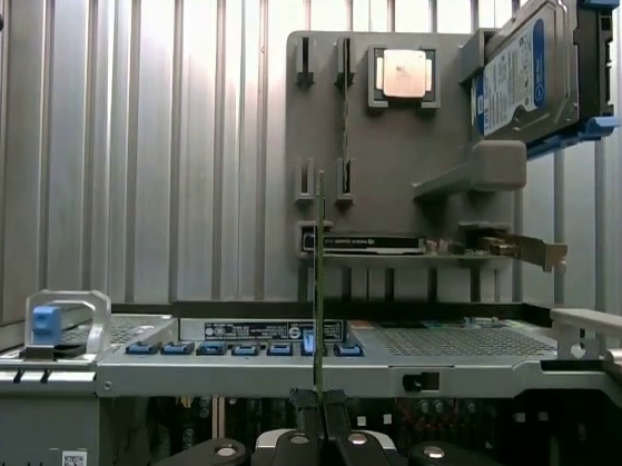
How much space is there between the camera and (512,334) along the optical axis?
331mm

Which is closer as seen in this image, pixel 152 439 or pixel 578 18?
pixel 578 18

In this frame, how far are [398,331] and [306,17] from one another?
0.30m

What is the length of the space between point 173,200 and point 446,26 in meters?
0.30

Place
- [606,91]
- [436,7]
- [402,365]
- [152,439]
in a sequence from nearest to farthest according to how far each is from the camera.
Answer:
[402,365] < [606,91] < [152,439] < [436,7]

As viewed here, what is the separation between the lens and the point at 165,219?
0.40m

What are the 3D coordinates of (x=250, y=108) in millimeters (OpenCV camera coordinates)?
(-56, -115, 405)

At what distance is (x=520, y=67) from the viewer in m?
0.32

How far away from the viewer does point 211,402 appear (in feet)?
1.21

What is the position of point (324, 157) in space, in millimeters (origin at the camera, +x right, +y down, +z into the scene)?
(12, -68, 399)

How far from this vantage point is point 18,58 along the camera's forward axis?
0.40 m

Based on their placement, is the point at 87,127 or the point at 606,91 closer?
the point at 606,91

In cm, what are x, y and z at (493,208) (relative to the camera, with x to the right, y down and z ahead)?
(16.7, -2.2, 40.6)

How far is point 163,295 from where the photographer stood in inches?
15.45

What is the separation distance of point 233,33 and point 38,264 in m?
0.28

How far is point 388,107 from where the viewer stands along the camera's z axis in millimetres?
403

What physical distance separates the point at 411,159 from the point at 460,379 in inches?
8.76

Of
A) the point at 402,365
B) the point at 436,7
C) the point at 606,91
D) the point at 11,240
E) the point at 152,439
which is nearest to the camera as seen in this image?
the point at 402,365

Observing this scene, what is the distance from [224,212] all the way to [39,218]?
169mm

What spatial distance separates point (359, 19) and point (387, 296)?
261 mm

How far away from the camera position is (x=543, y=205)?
0.42 meters

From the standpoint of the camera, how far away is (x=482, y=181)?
0.877 ft
